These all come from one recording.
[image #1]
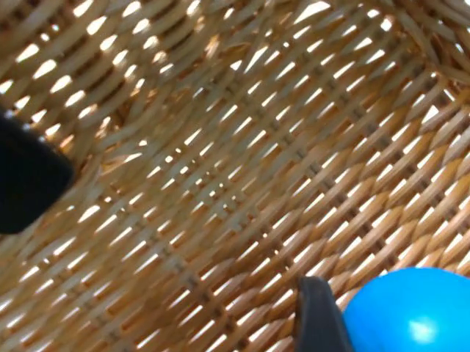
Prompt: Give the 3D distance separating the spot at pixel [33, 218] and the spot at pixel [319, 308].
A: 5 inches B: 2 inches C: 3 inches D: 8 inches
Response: C

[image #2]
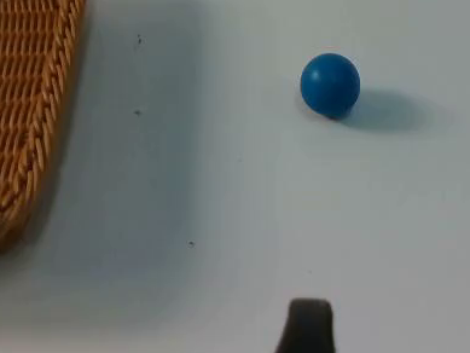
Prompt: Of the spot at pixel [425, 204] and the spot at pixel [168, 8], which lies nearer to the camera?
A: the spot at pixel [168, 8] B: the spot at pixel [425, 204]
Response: B

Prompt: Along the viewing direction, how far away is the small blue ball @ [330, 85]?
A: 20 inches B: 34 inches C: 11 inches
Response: A

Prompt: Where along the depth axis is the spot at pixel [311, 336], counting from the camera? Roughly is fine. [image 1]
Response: 3 inches.

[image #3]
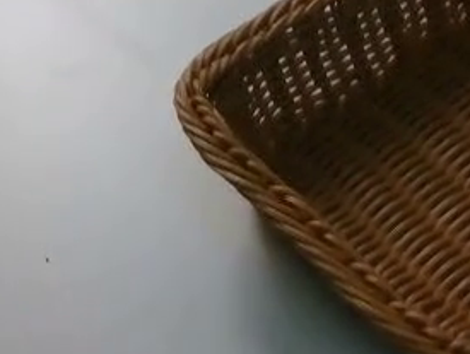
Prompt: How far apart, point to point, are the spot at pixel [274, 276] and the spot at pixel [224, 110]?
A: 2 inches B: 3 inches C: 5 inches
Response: B

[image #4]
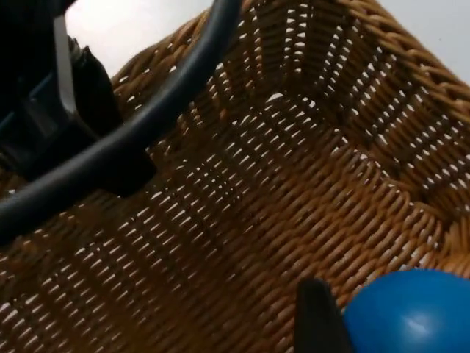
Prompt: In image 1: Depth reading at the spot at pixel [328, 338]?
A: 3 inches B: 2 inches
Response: A

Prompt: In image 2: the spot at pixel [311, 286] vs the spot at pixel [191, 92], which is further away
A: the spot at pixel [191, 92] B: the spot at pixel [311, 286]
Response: A

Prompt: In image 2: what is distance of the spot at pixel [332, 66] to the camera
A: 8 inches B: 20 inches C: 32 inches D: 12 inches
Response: B

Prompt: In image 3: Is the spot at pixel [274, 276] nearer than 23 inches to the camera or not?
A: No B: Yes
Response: B

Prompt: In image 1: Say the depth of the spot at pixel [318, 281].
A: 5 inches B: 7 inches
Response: A

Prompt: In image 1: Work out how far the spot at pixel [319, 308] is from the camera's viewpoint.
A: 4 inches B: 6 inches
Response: A

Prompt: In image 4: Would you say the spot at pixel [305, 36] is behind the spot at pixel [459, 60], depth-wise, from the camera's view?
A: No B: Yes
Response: A

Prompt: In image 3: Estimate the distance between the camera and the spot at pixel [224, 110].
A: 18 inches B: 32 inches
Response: A

